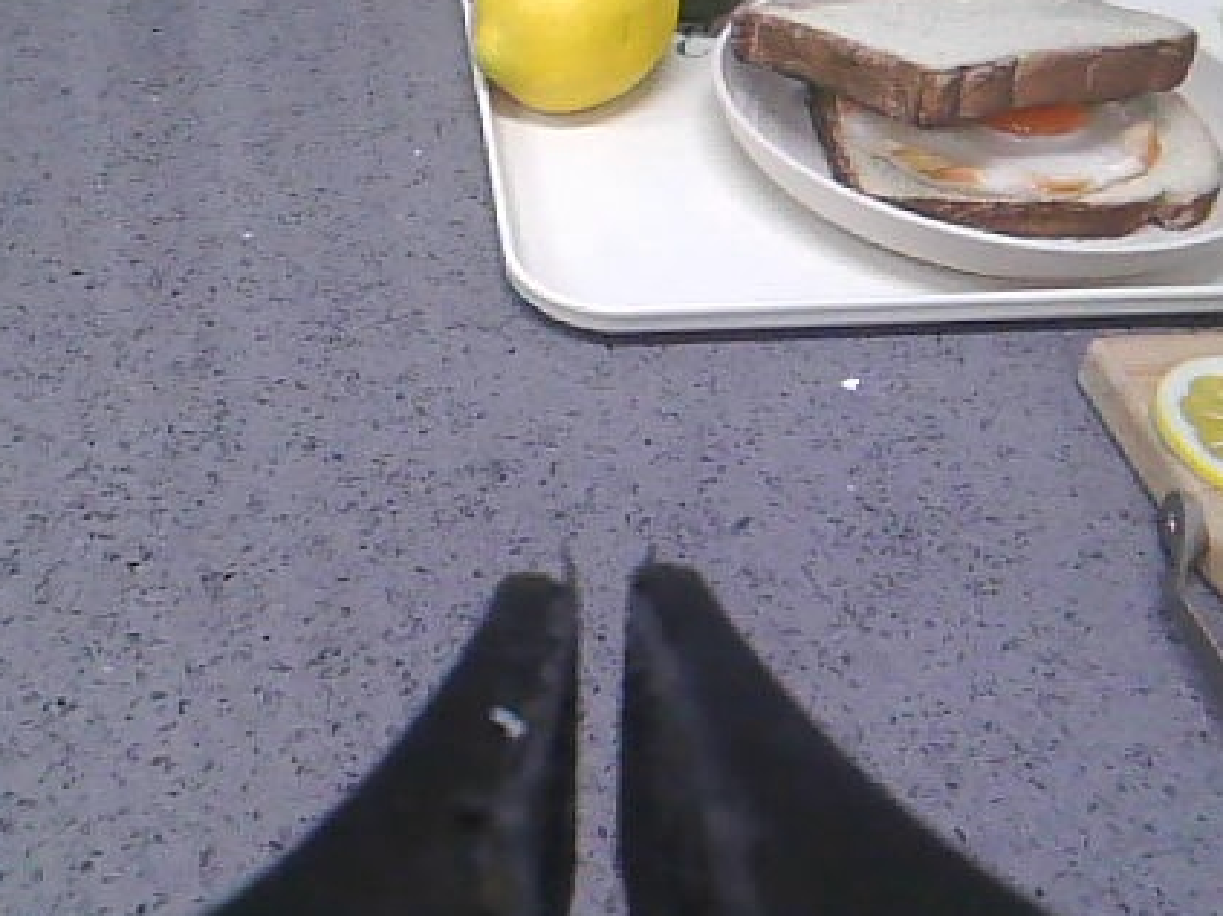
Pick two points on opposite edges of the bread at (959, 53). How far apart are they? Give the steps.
Real span ≈ 15.2 cm
Opposite edges: (735, 53), (1192, 53)
Apparent span = 1192 - 735 = 457 px
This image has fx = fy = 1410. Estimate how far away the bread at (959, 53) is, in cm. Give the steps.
Depth = focal length * real span / apparent span = 1410 * 15.2 / 457 = 46.9 cm
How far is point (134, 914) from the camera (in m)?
0.268
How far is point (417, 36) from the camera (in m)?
0.564
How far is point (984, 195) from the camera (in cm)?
45.5
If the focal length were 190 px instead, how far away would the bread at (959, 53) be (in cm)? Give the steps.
Depth = focal length * real span / apparent span = 190 * 15.2 / 457 = 6.3 cm
